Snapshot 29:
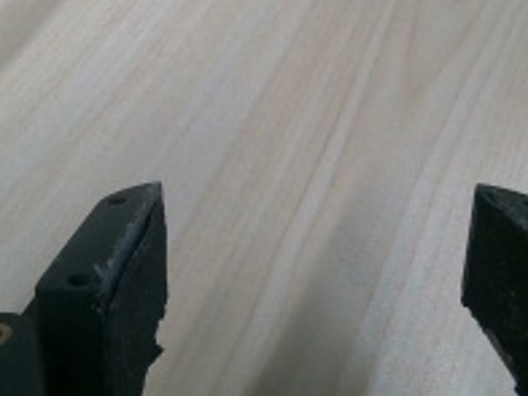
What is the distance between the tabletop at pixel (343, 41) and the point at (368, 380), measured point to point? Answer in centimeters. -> 9.2 cm.
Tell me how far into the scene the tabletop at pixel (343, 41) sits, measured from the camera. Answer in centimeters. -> 16.5 cm.
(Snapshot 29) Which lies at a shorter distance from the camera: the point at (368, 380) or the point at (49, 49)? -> The point at (368, 380).
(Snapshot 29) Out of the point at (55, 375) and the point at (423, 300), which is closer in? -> The point at (55, 375).
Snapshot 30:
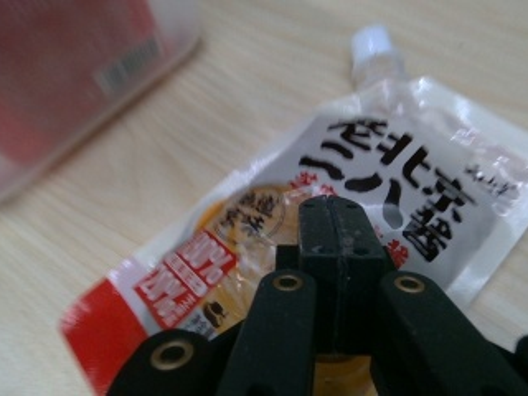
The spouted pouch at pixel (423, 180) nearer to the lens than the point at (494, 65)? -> Yes.
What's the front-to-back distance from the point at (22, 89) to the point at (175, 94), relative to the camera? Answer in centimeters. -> 4.7 cm.
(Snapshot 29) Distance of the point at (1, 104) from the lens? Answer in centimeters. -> 14.4 cm.
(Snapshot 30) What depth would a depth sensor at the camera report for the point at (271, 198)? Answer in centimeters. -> 12.2 cm.
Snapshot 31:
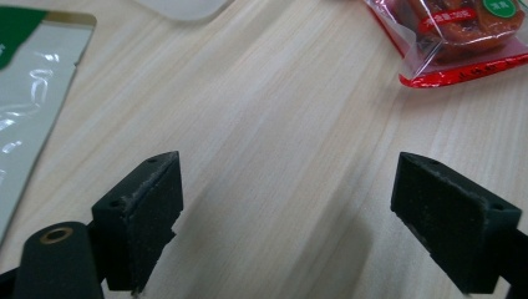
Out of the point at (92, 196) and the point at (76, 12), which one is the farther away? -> The point at (76, 12).
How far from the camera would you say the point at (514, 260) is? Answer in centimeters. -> 6.1 cm.
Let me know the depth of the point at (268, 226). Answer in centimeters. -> 11.1 cm.
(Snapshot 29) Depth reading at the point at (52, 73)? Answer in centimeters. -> 14.9 cm.
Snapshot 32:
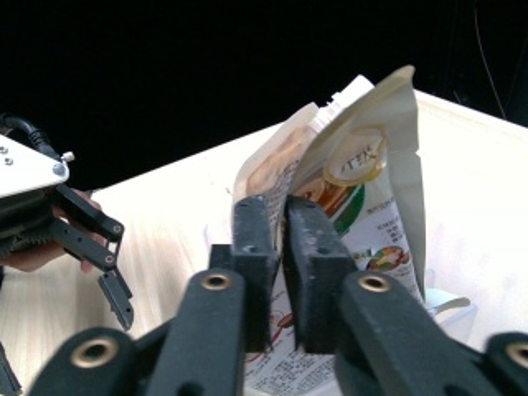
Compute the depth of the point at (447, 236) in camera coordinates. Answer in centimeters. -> 20.8 cm.
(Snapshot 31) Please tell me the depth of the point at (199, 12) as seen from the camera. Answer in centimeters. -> 15.1 cm.
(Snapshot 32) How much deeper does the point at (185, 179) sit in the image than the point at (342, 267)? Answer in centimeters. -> 38.8 cm.
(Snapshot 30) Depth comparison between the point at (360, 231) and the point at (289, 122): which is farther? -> The point at (289, 122).
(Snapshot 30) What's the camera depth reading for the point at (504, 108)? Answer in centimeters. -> 14.6 cm.
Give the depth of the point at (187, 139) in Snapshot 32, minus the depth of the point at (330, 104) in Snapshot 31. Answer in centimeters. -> 93.0 cm.
